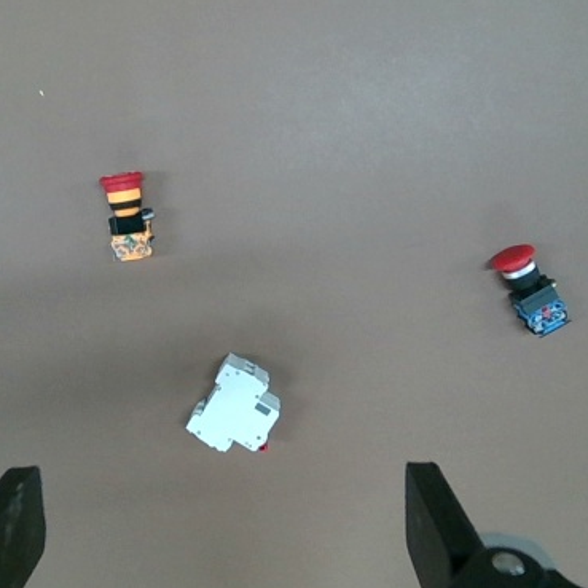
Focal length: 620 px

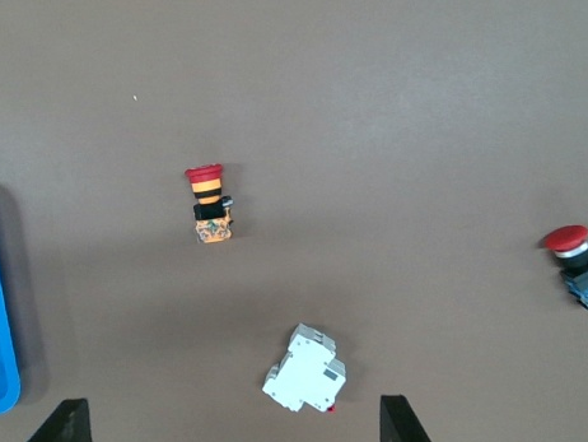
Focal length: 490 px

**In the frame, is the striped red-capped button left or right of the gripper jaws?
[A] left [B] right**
[B] right

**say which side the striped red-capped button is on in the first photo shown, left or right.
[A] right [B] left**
[A] right

